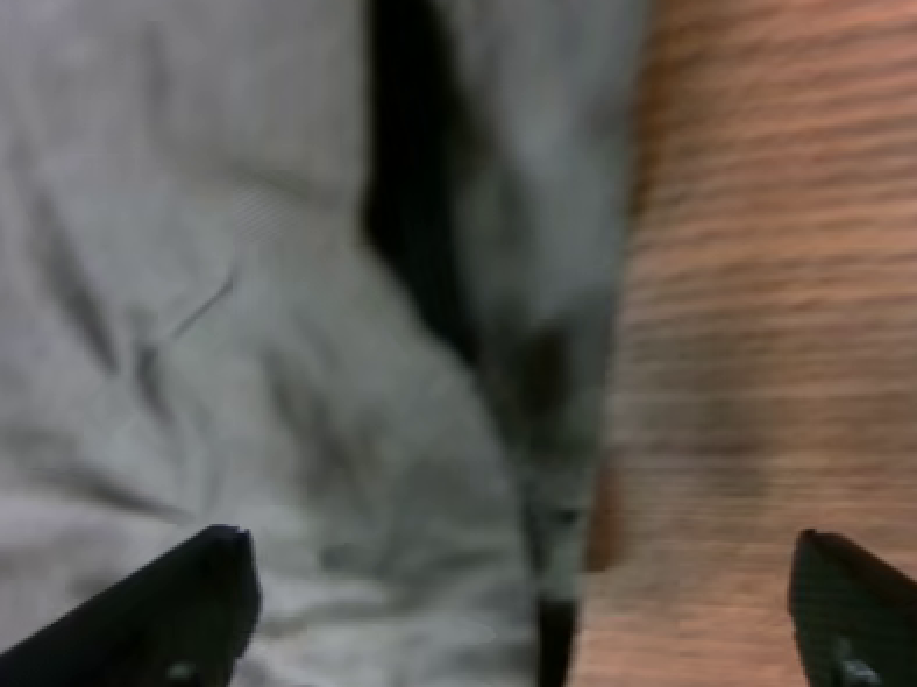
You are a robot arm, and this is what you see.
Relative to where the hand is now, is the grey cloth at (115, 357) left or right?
left
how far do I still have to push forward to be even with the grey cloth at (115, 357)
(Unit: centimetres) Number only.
3.5
